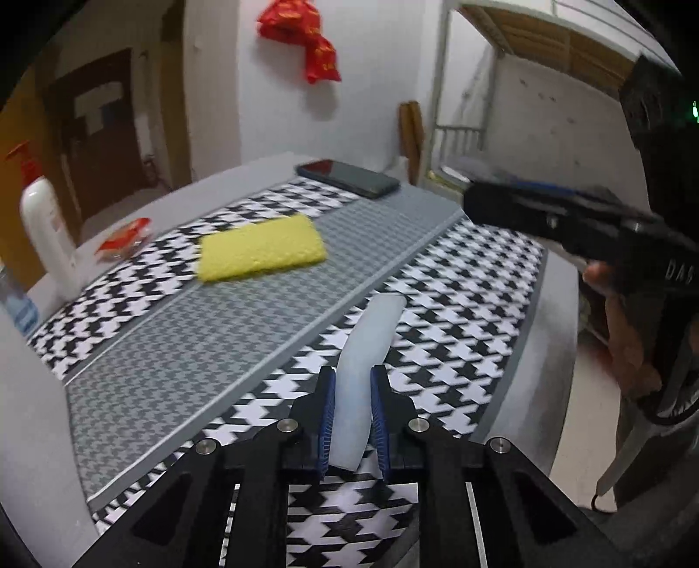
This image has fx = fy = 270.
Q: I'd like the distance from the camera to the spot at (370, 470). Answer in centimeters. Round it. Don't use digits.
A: twelve centimetres
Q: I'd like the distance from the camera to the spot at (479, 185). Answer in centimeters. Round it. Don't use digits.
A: nine centimetres
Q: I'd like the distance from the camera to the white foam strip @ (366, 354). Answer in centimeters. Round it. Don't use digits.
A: thirteen centimetres
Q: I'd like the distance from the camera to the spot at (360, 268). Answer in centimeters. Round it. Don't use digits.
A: twenty-three centimetres
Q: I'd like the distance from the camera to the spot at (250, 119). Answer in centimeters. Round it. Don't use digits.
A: ninety-nine centimetres
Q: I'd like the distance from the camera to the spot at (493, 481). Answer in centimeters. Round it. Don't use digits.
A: five centimetres
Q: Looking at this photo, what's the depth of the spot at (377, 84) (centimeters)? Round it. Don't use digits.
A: one hundred thirty-eight centimetres
